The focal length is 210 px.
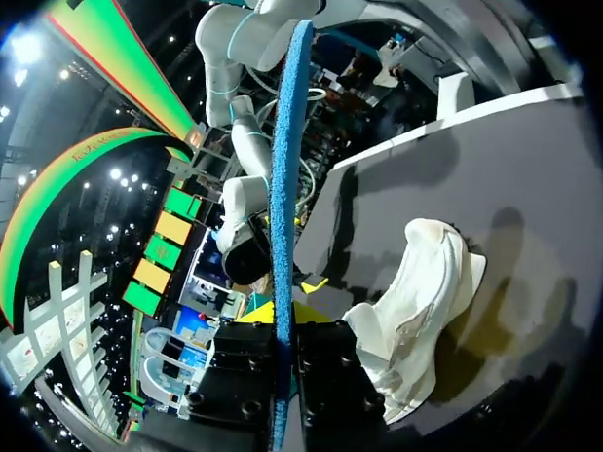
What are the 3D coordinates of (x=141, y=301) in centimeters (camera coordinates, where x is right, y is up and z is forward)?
(-543.4, -261.4, 514.9)

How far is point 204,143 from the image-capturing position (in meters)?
1.983

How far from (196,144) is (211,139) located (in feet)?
15.159

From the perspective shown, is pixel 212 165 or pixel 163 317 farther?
pixel 163 317

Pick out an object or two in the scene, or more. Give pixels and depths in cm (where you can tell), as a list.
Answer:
- shoe (418,306)
- insole (286,189): 7.0 cm

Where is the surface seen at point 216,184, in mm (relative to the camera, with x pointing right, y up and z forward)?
(-989, 487, 2246)

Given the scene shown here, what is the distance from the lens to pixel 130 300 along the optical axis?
4.967m

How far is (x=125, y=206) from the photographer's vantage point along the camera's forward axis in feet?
14.799

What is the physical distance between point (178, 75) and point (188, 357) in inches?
324.47

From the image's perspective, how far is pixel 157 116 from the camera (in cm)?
388.2

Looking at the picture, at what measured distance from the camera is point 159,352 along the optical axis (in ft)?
12.945

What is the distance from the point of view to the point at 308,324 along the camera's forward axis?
8.7cm

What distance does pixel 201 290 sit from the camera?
5.916 meters

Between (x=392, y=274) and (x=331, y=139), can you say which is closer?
(x=392, y=274)

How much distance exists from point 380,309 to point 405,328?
0.054 metres

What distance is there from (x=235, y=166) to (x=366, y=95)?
2.710 m

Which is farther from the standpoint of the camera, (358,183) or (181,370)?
(181,370)

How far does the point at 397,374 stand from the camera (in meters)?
0.154
